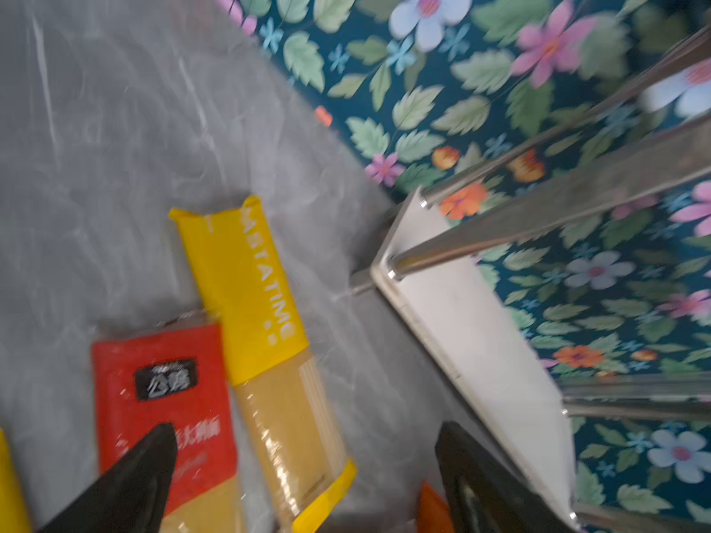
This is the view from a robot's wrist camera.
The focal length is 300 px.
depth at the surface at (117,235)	21 centimetres
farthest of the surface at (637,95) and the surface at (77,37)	the surface at (637,95)
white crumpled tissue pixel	not found
